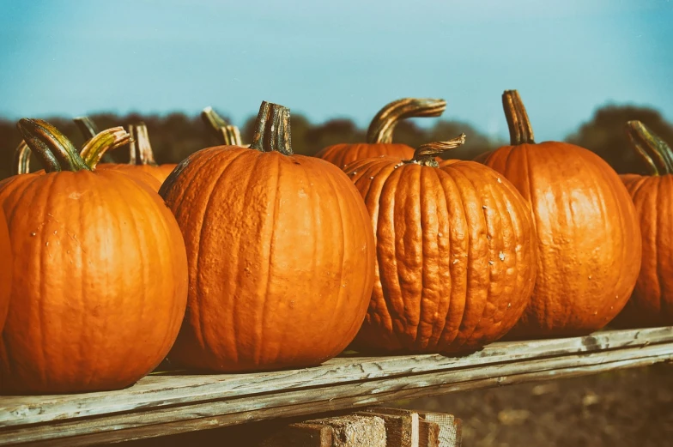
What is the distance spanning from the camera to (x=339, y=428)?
2.41 metres

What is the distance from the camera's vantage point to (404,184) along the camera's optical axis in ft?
8.84

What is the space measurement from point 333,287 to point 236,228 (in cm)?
32

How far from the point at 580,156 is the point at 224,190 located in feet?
5.26

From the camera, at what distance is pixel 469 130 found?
9352mm

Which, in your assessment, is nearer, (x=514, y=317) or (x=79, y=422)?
(x=79, y=422)

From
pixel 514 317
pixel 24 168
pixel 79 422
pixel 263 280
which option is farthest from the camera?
pixel 24 168

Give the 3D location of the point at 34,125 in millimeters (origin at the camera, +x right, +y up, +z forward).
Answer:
(-765, 248, 2086)

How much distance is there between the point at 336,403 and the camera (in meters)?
2.43

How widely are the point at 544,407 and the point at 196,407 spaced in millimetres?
5456

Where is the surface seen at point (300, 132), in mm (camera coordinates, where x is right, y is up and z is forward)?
(-341, 852, 7703)

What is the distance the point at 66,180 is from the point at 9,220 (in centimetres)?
16

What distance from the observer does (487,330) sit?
2758mm

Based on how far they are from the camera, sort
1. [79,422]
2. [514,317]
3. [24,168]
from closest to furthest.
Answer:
1. [79,422]
2. [514,317]
3. [24,168]

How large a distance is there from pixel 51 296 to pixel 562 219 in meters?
1.93

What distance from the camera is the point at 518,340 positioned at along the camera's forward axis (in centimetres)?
318

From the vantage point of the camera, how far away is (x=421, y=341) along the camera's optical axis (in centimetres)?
273

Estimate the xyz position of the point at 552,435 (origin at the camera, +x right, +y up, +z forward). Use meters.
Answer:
(1.67, -1.64, 6.37)

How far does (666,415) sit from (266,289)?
5343mm

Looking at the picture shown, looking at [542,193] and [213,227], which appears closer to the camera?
[213,227]

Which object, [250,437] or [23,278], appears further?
[250,437]

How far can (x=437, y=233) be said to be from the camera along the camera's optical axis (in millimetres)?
2619

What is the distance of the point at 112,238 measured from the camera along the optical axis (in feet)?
6.47
